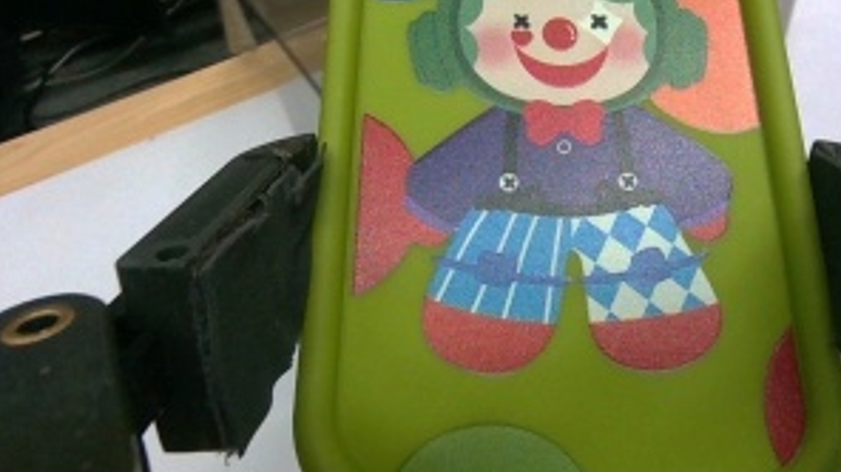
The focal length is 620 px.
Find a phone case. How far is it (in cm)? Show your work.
Position in the image: (566, 336)
Opposite edges: (328, 152), (802, 152)
Span in pixels = 802 − 328 = 474 px
Physical span ≈ 6.8 cm
Distance = focal length × physical span ÷ span in pixels = 620 × 6.8 ÷ 474 = 8.9 cm
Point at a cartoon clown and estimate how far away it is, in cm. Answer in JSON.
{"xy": [572, 191], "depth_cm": 8.8}
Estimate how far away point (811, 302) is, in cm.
8.3
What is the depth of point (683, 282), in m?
0.084
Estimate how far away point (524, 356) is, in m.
0.082
